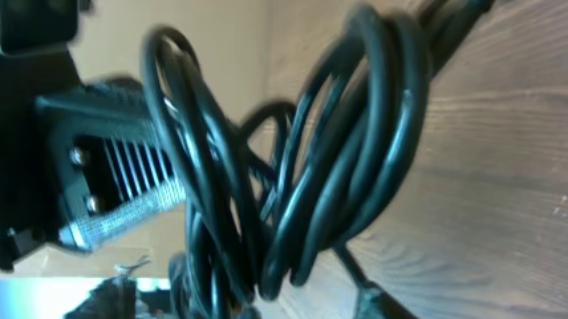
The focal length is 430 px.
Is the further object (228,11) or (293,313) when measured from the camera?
(228,11)

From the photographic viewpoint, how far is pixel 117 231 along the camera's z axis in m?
0.176

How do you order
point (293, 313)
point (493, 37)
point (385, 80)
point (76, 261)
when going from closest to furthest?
point (385, 80) < point (493, 37) < point (293, 313) < point (76, 261)

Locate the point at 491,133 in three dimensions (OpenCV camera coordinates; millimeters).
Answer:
(184, -24, 398)

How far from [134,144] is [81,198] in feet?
0.112

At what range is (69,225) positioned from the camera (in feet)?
0.584

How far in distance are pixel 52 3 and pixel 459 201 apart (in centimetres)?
38.6

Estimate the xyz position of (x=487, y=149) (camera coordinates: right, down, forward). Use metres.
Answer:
(0.182, -0.010, 0.400)

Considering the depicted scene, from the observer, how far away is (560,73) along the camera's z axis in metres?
0.340

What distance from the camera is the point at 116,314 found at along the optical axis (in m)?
0.076

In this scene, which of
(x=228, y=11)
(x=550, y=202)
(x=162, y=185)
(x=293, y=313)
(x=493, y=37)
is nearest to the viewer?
(x=162, y=185)

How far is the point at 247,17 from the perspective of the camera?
97.6cm

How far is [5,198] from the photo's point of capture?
0.163 m

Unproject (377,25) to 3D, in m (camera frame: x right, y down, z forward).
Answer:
(0.017, -0.025, 0.080)

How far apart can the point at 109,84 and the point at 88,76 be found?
0.772m

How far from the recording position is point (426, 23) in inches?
3.30

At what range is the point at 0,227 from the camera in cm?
16.2

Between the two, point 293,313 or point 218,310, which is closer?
point 218,310

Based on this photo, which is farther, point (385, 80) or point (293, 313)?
point (293, 313)

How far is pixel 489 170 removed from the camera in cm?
39.8

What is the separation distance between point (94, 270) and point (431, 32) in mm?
926

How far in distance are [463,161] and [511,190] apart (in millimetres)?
59

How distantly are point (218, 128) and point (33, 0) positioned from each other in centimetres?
12.2
